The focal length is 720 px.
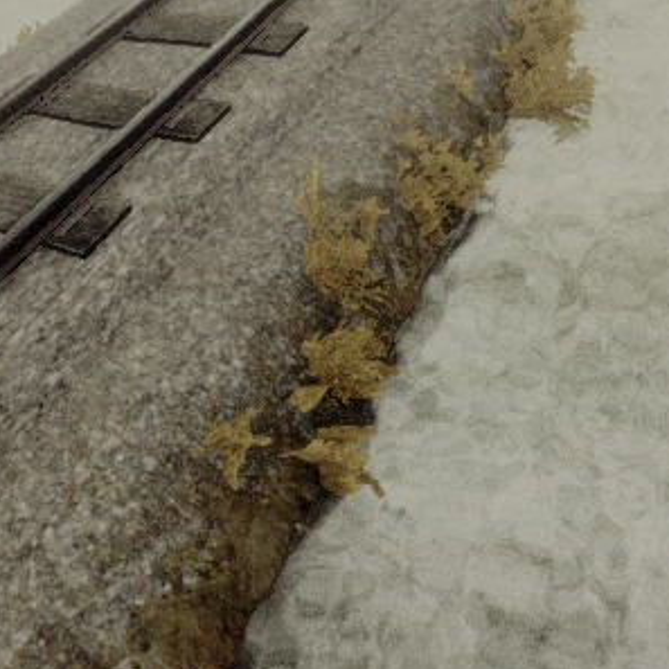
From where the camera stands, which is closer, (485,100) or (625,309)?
(625,309)

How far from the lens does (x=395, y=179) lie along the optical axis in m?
5.48

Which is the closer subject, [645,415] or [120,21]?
[645,415]

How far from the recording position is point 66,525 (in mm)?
3776

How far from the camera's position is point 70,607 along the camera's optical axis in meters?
3.58

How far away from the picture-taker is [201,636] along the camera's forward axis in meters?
3.78

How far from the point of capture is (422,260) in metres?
5.36

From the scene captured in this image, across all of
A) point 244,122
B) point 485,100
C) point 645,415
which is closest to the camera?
point 645,415

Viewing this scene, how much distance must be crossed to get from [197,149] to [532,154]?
3025 mm

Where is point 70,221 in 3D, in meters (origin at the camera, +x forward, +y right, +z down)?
(5.08, -1.95, -0.84)

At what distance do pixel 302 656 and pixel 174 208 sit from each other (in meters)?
3.00

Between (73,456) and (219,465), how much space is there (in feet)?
2.68

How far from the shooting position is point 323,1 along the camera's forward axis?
23.0 ft

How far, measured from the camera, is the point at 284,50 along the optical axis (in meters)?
6.37

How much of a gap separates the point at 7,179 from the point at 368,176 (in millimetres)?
2945

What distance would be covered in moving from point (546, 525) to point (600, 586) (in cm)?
38

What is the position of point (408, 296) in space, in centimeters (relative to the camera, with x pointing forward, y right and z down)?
(517, 51, -30)

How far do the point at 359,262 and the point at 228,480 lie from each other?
4.82 ft

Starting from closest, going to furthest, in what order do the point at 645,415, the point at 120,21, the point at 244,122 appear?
the point at 645,415 → the point at 244,122 → the point at 120,21

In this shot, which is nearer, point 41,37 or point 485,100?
point 485,100

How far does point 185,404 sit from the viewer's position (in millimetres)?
4199

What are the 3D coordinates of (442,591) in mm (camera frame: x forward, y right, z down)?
(4117, 546, 1316)

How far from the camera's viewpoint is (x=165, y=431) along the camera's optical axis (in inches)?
161
